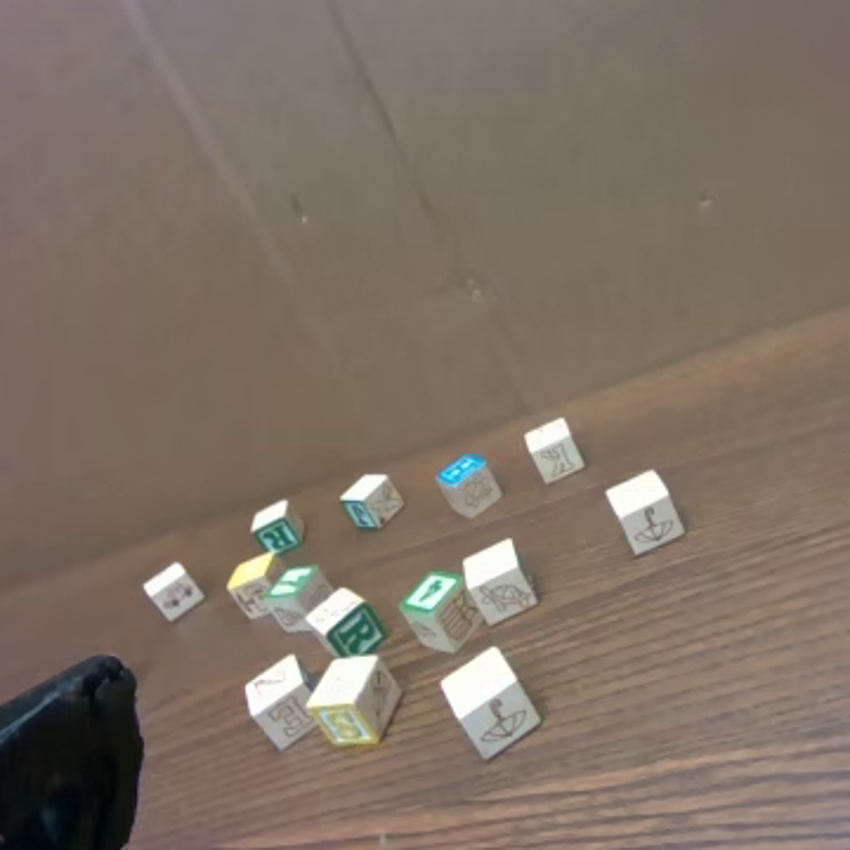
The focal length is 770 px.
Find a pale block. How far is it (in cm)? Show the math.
Location: (497, 716)
Opposite edges: (465, 664), (513, 740)
Size in the image = √((513 − 465)² + (740 − 664)²) = 90 px
True size ≈ 3.9 cm
Depth = focal length × true size ÷ size in the image = 770 × 3.9 ÷ 90 = 33.4 cm
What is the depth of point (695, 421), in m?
0.522
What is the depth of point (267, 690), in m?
0.402
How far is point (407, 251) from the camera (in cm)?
60.3
